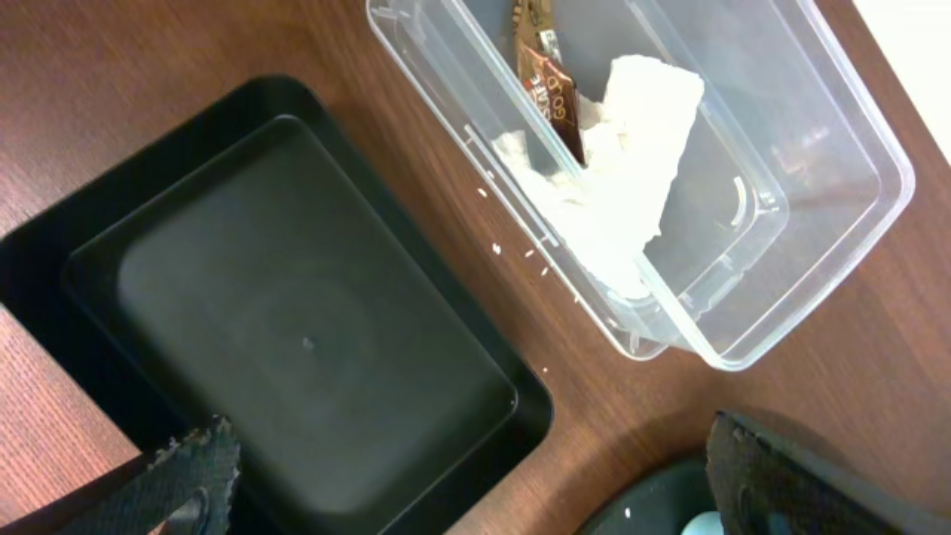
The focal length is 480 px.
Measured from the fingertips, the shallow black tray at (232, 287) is 0.25 metres away.
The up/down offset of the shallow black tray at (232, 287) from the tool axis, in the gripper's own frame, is 0.07 metres down.
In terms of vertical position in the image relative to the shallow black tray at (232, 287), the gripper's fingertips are further down.
